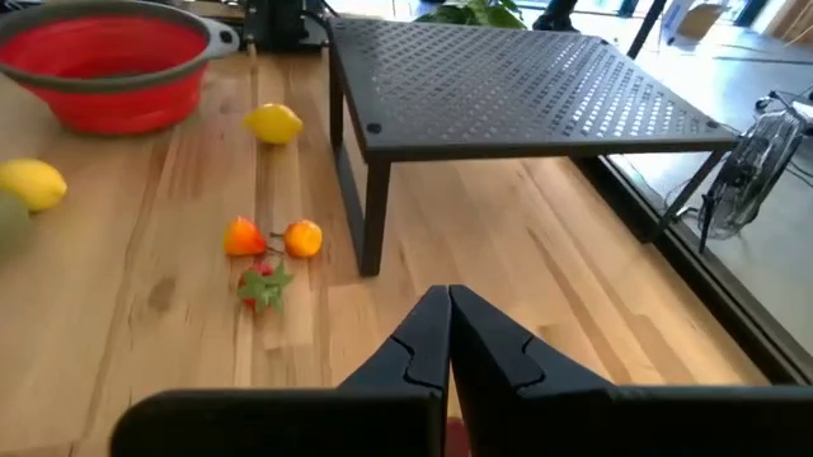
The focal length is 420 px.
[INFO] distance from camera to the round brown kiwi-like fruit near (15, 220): 31.3 cm
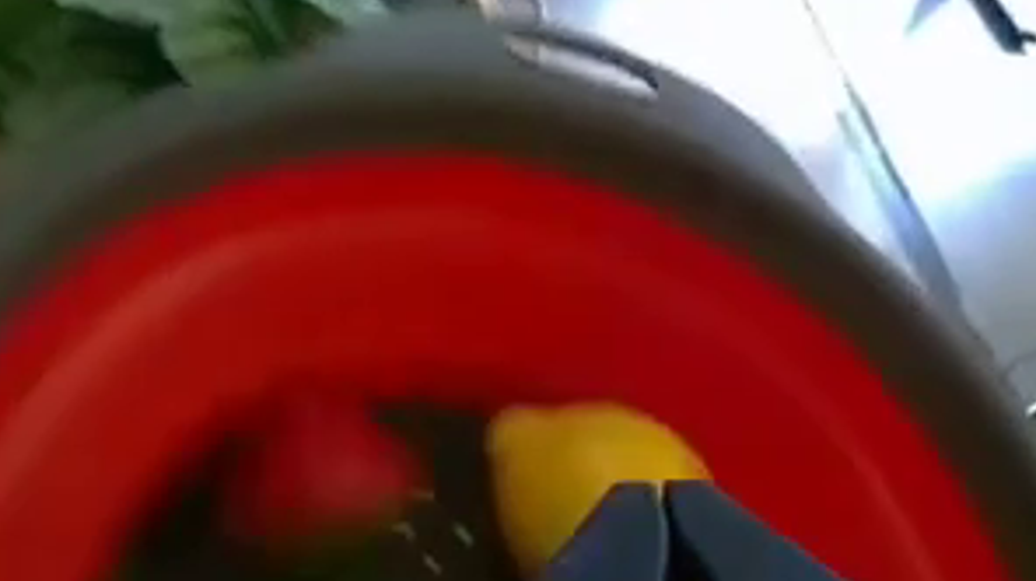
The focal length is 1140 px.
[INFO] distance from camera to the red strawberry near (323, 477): 19.2 cm
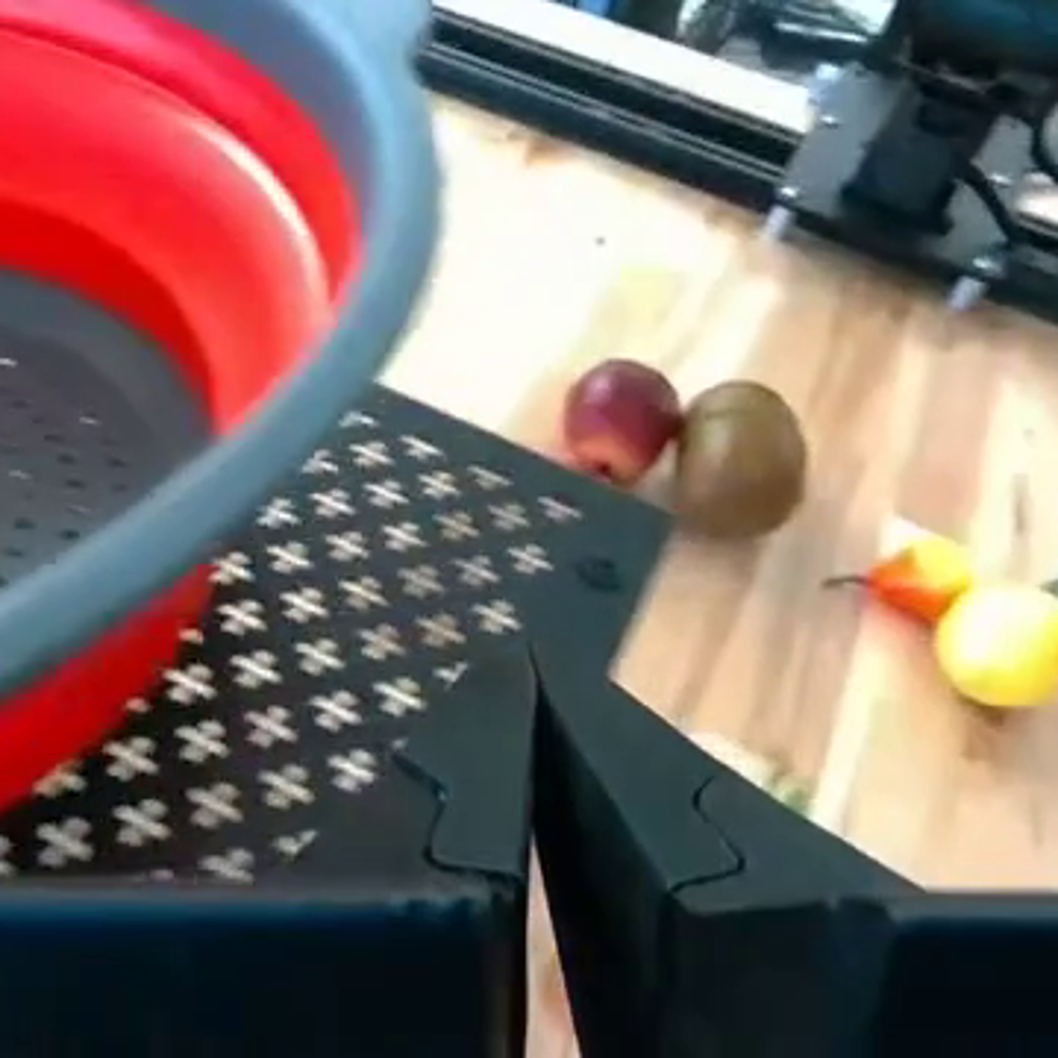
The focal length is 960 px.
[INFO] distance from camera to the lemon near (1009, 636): 33.2 cm
